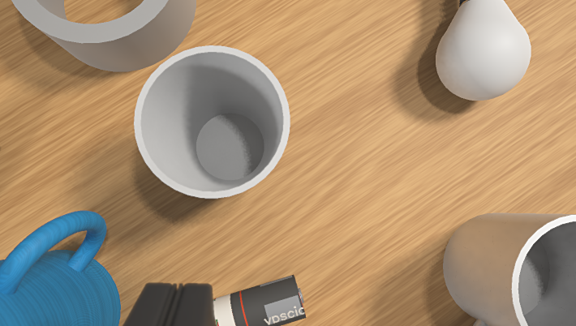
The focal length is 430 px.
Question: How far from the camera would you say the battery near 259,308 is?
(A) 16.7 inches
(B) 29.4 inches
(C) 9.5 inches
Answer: (C)

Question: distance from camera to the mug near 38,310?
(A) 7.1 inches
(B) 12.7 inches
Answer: (A)

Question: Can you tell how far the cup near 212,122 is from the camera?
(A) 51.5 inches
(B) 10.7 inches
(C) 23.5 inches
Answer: (B)

